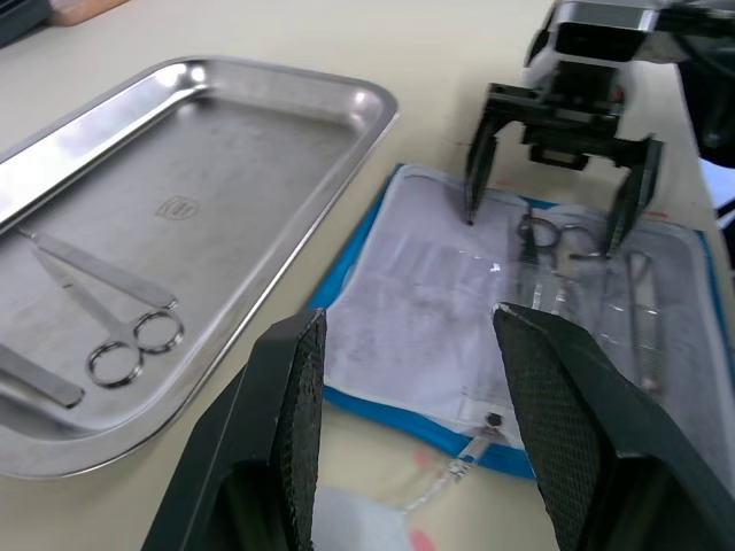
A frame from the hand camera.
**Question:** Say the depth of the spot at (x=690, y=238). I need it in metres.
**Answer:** 0.240

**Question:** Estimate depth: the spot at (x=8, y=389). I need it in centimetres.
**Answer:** 19.0

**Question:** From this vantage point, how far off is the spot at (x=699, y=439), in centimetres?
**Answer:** 16.8

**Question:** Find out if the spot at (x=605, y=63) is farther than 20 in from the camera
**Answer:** No.

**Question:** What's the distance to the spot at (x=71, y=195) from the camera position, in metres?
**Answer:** 0.289

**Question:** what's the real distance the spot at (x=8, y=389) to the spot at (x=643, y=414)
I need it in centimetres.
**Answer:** 23.2

